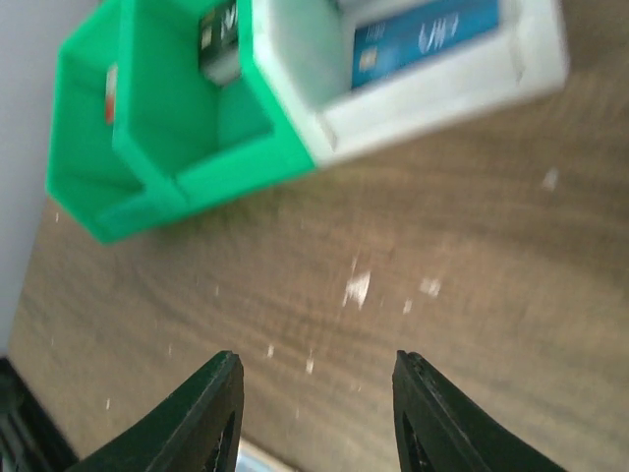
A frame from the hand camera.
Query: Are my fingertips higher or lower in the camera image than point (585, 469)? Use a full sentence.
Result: In the camera image, the fingertips appear higher than point (585, 469).
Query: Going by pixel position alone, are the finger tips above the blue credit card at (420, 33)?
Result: No.
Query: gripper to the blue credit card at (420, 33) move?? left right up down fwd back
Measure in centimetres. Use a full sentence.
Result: Your fingertips get to the blue credit card at (420, 33) if you move the hand 5.8 cm right, 8.4 cm up and 17.6 cm forward.
